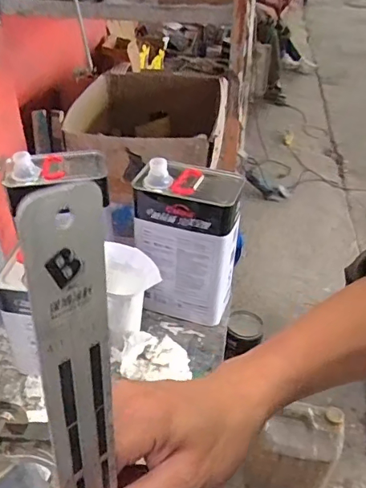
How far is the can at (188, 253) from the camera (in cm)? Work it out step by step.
Edges: (188, 166), (188, 322)
Physical size: about 27.6 cm
Apparent size = 322 - 166 = 156 px
Focal length: about 480 px
Distance = focal length * physical size / apparent size = 480 * 27.6 / 156 = 84.9 cm
